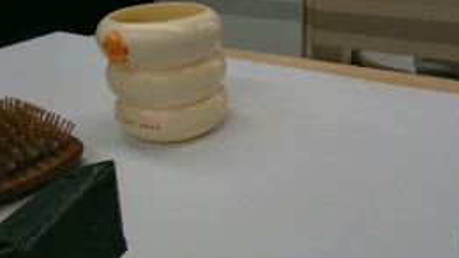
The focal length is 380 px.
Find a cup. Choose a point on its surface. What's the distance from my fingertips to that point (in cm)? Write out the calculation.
Where the fingertips would meet: at (288, 181), depth ≈ 11.2 cm
Cup: at (166, 69), depth ≈ 29.7 cm
Ahead = object depth − fingertip depth = 29.7 − 11.2 = 18.5 cm
Right of the fingertips ≈ -8.0 cm
Down from the fingertips ≈ -7.3 cm
Straight-line distance = √(ahead² + right² + down²) = √(18.5² + (-8.0)² + (-7.3)²) = 21.4 cm
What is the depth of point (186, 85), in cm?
30.6
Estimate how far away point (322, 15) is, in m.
1.481
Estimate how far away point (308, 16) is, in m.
1.501
